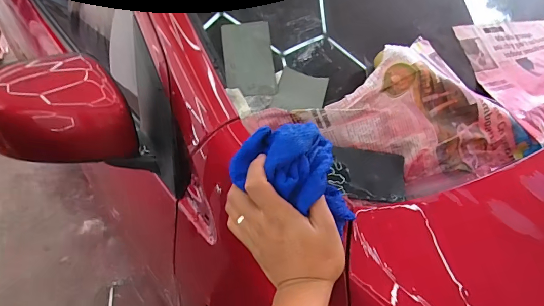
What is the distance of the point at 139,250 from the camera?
5.936 feet

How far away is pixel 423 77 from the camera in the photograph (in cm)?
48.7

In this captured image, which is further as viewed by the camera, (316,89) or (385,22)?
(385,22)

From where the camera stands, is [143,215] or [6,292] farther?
[143,215]

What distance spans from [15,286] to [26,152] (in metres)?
1.192

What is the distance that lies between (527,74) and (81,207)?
2045 millimetres

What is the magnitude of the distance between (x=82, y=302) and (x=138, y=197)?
0.521 meters

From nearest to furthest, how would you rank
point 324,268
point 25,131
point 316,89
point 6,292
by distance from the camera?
point 324,268 → point 316,89 → point 25,131 → point 6,292

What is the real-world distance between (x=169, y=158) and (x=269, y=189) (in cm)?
26.6

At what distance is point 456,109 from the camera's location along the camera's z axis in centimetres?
52.5

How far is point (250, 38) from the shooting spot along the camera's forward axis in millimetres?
542

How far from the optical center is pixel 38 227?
1.670m

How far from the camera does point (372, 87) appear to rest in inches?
18.54

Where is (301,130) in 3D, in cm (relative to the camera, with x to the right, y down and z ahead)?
(3.2, -2.5, 38.5)

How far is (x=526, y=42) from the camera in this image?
2.477 feet

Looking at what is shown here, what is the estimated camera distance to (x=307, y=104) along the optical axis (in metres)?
0.508

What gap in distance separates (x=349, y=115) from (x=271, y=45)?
0.172 m

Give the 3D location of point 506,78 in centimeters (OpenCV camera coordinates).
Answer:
(44.0, -14.0, 66.1)

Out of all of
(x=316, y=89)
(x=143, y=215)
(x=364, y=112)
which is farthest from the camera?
(x=143, y=215)

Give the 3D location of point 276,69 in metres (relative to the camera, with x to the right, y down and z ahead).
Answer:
(0.007, -0.127, 0.535)

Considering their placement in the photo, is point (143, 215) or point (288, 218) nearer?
point (288, 218)

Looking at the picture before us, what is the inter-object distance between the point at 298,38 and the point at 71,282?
1.454 meters

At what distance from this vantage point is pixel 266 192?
1.194 ft
